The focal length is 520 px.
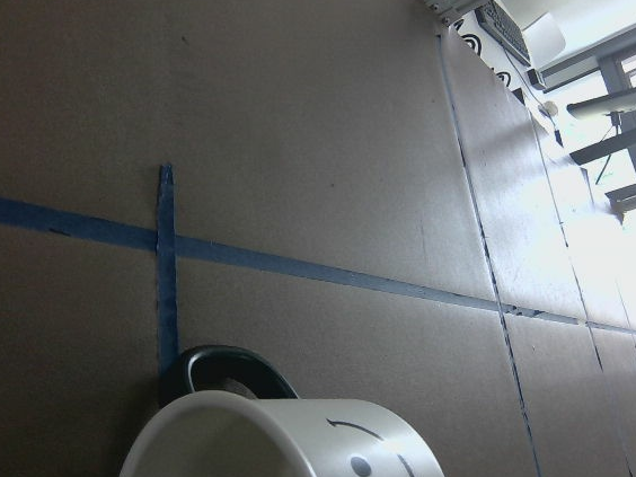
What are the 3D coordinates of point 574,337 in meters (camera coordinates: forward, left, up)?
(0.735, -0.366, -0.142)

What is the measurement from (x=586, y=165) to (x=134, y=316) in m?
1.362

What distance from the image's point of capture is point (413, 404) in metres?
0.356

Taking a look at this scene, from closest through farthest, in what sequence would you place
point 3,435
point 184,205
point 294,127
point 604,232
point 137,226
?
point 3,435, point 137,226, point 184,205, point 294,127, point 604,232

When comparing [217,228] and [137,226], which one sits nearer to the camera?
[137,226]

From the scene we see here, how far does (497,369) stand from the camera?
0.488 m

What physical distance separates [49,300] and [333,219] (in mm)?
192

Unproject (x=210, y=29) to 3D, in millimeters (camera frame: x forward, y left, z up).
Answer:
(304, 62, 120)

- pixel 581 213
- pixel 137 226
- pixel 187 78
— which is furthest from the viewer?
pixel 581 213

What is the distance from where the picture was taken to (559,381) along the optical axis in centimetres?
62.6

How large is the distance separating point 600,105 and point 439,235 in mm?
855

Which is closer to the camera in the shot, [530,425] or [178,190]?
[178,190]

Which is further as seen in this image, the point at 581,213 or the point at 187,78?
the point at 581,213

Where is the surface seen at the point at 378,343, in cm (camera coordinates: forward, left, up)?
(34.5, -4.0, -6.9)

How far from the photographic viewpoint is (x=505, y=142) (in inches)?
29.48

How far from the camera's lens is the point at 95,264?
20.8 cm

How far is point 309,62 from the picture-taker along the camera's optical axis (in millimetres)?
382

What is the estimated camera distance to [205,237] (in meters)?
0.255

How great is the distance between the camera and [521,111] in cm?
89.0

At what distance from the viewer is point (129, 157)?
235 millimetres

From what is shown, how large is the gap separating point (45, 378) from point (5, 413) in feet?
0.053

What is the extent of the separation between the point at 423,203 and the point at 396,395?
7.37 inches

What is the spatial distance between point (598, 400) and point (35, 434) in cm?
76.9
